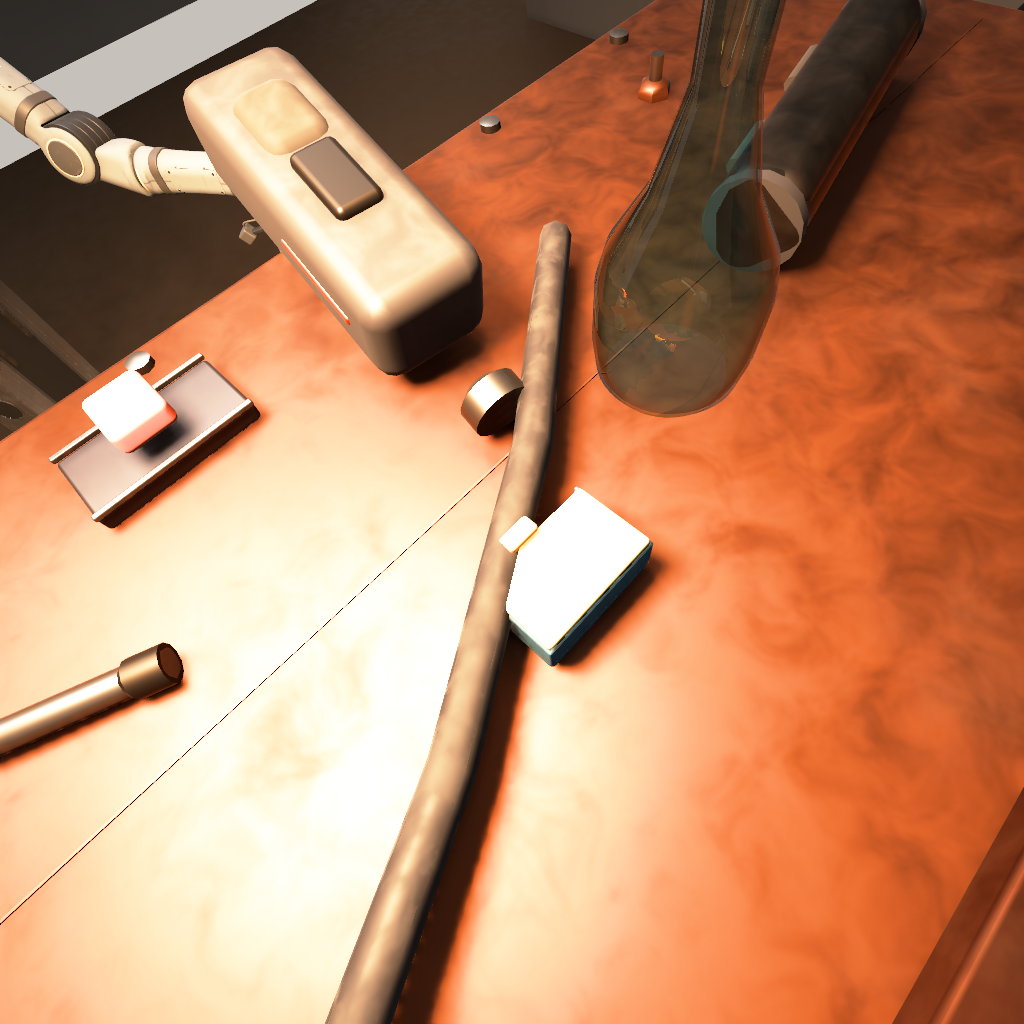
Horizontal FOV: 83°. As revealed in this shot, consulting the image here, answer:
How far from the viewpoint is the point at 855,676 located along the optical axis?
42.9 centimetres

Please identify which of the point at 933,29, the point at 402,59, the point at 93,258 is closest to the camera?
the point at 933,29

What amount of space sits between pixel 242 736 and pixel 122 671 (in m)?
0.107

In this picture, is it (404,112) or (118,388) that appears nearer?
(118,388)

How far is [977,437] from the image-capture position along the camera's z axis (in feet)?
1.680

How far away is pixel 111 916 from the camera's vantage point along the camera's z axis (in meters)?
0.404

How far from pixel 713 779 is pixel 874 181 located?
708mm

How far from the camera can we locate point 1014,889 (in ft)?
1.081

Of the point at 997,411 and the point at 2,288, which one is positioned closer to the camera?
the point at 997,411

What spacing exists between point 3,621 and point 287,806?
1.097ft

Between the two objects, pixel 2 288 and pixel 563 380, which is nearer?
pixel 563 380

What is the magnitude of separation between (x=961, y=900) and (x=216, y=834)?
498 millimetres

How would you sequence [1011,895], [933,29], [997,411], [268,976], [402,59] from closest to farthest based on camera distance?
[1011,895]
[268,976]
[997,411]
[933,29]
[402,59]

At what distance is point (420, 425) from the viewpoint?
0.583 metres

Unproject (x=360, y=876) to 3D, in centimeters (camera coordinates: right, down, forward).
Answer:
(-10.5, 25.3, 40.0)

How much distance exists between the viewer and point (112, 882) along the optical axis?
1.360ft

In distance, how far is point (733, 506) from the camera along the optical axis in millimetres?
505

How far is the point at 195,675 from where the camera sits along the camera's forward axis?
482 millimetres

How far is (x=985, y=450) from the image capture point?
0.505m

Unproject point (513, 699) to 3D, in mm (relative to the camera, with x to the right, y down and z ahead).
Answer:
(1, 145, 446)

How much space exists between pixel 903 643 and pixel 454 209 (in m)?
0.687

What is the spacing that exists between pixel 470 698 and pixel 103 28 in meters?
4.528

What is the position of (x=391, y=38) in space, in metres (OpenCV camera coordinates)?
(-0.609, -2.395, 2.917)
